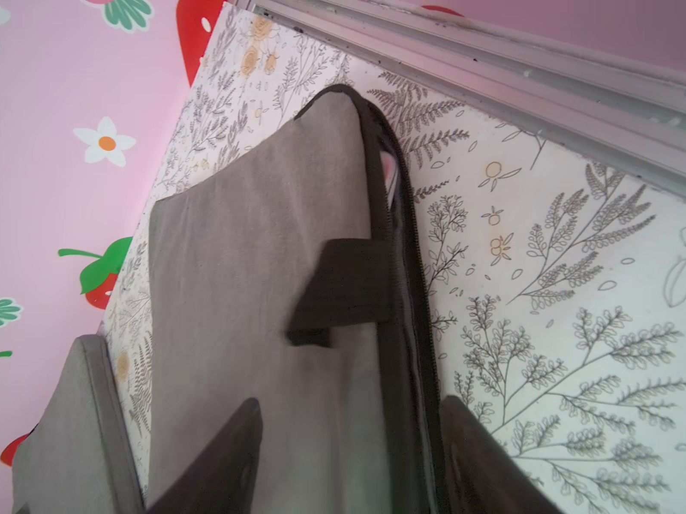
### Which is nearer to the camera, would you say: point <169, 22> or point <372, 194>?
point <372, 194>

### quick q: point <524, 272> under 30 centimetres from the cam?
yes

### When you look at this photo, can you tell me which of the two, point <463, 113> or point <616, 217>, is positioned farther away from the camera that took it?
point <463, 113>

### i need the depth for point <522, 193>
Roughly is fine. Say it as you would aloud.
sixteen centimetres

### Please give distance of point <535, 119> from point <616, 217>. Roughly is fine. Say it as you would aloud.
six centimetres

### Let me know the depth of point <535, 119>. Roughly is fine. Say it as you would aloud.
sixteen centimetres

